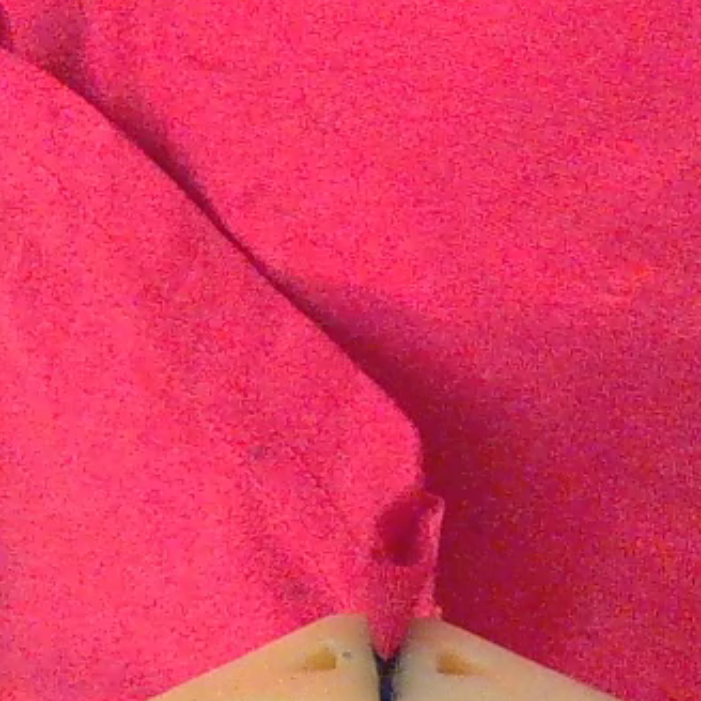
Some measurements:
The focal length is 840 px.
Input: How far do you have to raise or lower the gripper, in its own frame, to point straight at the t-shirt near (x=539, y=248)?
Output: up by 1.3 in
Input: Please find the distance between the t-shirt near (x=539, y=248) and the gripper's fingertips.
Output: 2.3 in
